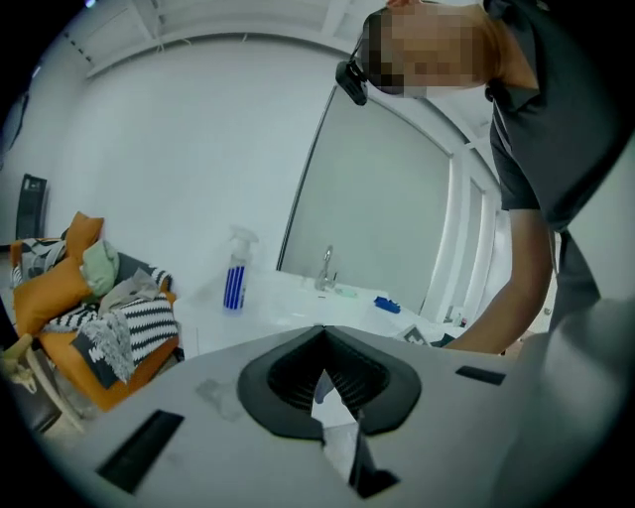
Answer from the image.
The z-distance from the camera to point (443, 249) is 132cm.
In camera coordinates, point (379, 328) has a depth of 64cm.
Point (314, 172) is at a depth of 96cm.
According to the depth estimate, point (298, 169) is 78cm from the camera.
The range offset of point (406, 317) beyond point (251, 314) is 34cm.
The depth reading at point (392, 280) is 121cm.
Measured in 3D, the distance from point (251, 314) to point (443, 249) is 177cm.
